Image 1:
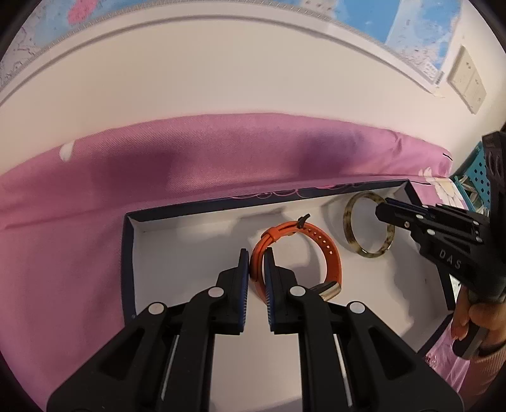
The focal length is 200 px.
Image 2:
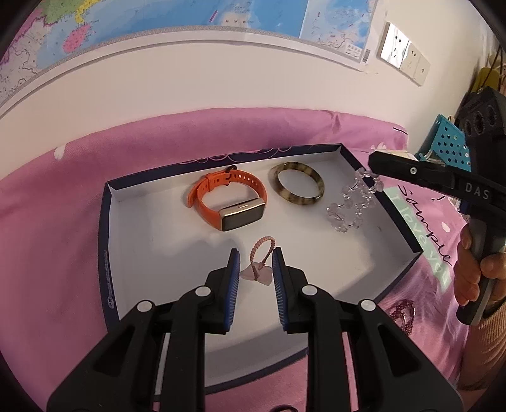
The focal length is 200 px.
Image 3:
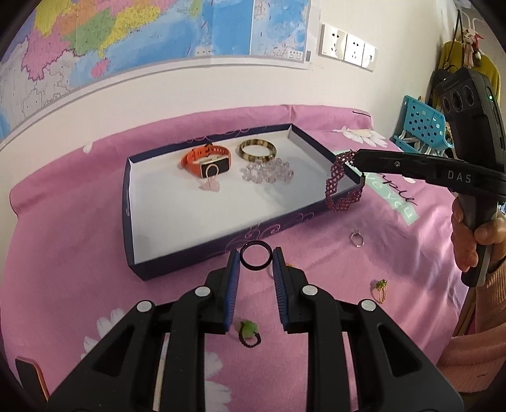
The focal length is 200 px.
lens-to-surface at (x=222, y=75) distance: 305 millimeters.
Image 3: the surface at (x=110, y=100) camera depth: 231 millimeters.
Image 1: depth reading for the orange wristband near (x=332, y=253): 133 millimeters.
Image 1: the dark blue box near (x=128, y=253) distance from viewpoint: 107 millimeters.
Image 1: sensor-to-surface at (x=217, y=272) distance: 133 millimeters.
